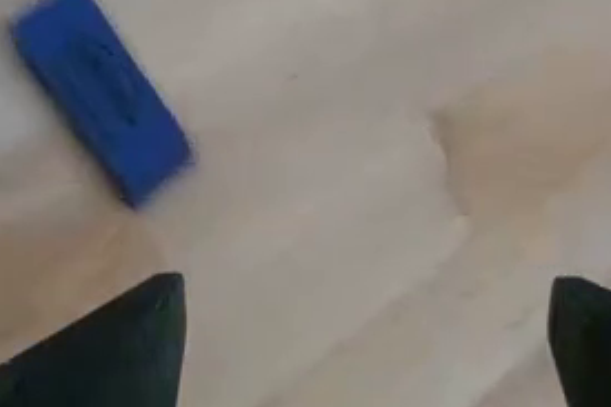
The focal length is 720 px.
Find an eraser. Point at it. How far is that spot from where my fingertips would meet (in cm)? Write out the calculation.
Where the fingertips would meet: at (370, 305), depth ≈ 11.0 cm
Eraser: at (103, 94), depth ≈ 15.9 cm
Ahead = object depth − fingertip depth = 15.9 − 11.0 = 4.9 cm
Right of the fingertips ≈ -5.4 cm
Down from the fingertips ≈ -3.8 cm
Straight-line distance = √(ahead² + right² + down²) = √(4.9² + (-5.4)² + (-3.8)²) = 8.2 cm
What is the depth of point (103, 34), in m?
0.159
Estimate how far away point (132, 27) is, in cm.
16.9
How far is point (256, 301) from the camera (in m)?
0.187
